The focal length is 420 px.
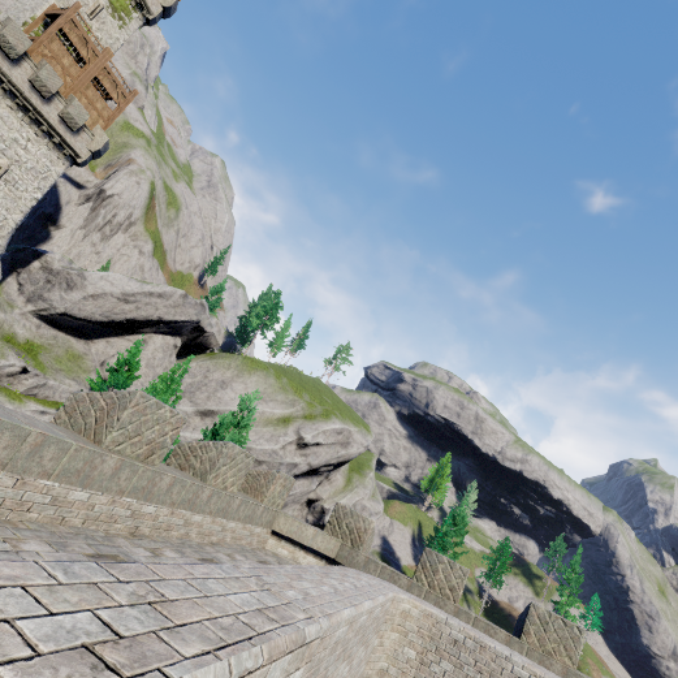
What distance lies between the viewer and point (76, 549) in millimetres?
4899

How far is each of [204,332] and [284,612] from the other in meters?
48.0

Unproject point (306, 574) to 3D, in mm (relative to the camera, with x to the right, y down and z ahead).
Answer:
(-382, 2766, 4677)

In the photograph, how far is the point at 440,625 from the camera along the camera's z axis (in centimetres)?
736

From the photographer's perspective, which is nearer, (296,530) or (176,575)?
(176,575)

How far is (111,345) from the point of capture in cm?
4263

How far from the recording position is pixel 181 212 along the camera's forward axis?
75.3 m

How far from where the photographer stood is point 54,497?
5230 mm

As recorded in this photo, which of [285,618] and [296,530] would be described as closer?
[285,618]

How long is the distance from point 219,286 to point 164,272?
8935mm

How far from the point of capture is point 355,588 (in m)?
5.43

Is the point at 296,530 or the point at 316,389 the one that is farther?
the point at 316,389

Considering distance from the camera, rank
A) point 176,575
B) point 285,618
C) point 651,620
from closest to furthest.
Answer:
point 176,575
point 285,618
point 651,620

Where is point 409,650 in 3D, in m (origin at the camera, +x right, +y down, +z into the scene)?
(1.28, 5.69, 7.21)

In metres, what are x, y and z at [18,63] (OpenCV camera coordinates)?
(-21.34, -18.21, 29.09)

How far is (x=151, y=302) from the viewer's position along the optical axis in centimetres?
4282

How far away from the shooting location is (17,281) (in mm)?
38907

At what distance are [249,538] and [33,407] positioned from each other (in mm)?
32091

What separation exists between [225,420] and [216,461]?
544 cm

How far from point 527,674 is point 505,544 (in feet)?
232

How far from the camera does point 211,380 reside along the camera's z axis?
154 feet

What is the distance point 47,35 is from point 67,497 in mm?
38093

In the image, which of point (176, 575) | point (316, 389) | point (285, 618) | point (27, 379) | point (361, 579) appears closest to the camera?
point (176, 575)
